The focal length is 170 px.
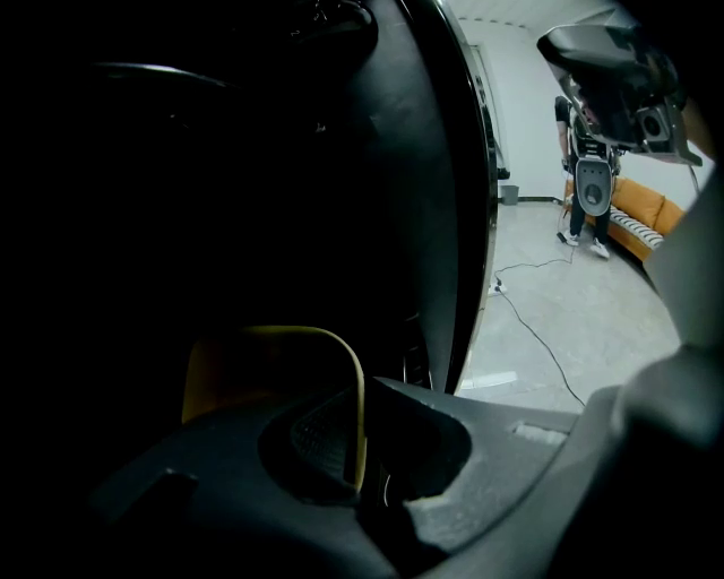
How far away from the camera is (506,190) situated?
2.021 meters

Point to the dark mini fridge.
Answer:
[170,170]

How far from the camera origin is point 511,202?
2.066 metres

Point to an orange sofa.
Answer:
(647, 210)

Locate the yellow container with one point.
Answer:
(266, 368)
